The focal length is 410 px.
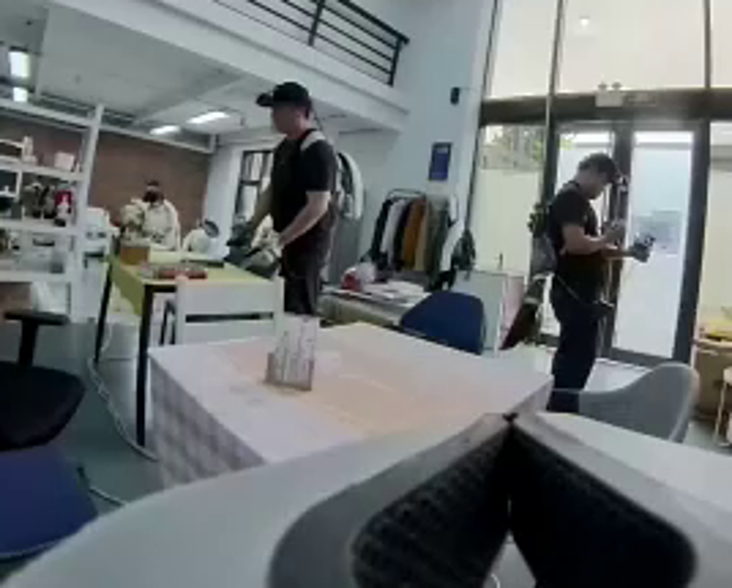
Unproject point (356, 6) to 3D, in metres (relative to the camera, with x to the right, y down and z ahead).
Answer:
(-0.310, -3.307, 4.247)

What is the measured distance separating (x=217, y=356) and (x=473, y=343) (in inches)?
40.43

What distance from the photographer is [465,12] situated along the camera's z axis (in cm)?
425.8

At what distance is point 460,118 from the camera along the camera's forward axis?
435.8 centimetres

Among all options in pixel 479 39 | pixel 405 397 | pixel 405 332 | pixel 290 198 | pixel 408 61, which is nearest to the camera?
pixel 405 397

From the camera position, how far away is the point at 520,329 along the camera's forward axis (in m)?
2.098

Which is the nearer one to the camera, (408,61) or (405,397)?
(405,397)

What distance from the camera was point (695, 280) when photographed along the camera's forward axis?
2.908 metres

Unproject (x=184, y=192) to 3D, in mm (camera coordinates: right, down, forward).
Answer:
(-3452, -1756, 7775)

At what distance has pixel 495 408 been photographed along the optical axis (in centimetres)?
79.5

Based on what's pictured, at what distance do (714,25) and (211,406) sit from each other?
4.700 metres

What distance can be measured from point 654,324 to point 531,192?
189.9cm

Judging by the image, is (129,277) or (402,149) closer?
(129,277)

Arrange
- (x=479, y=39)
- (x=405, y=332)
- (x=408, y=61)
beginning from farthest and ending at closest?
1. (x=408, y=61)
2. (x=479, y=39)
3. (x=405, y=332)

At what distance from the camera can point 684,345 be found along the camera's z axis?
3023 mm

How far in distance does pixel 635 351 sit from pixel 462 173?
8.820 ft

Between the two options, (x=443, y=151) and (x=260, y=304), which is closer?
(x=260, y=304)

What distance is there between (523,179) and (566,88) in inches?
44.38

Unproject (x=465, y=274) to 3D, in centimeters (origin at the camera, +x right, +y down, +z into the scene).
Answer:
(98.4, -18.0, 409.5)

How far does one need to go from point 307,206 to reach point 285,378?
1563mm

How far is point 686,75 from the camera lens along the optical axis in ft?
8.886

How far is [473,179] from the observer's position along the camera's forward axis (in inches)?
179.30

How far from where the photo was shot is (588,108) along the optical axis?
347.0 cm
